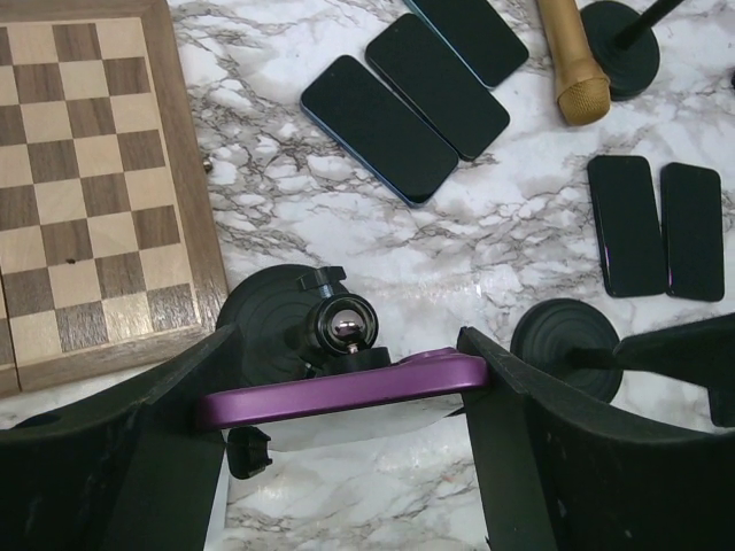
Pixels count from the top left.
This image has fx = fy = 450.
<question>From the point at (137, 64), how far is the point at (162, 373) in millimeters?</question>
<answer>340</answer>
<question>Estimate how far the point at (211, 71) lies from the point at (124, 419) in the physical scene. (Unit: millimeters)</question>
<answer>384</answer>
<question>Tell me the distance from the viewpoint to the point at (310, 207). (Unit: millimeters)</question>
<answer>389</answer>
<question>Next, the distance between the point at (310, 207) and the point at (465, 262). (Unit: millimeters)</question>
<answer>149</answer>
